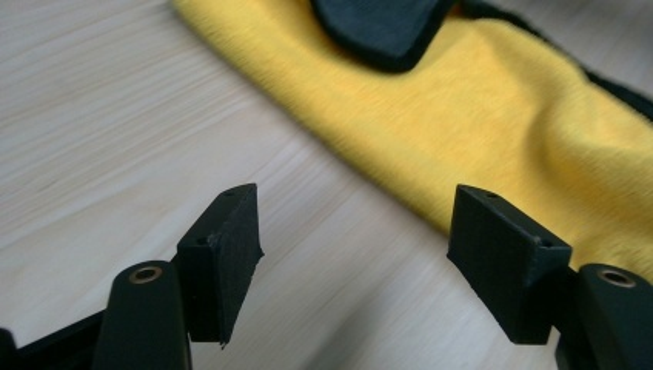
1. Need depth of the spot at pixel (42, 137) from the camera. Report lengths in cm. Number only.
15.1
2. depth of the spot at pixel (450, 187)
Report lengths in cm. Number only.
14.8
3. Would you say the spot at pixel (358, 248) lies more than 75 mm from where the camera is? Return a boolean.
True
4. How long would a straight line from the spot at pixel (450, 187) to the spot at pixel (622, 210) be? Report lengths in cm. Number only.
8.2
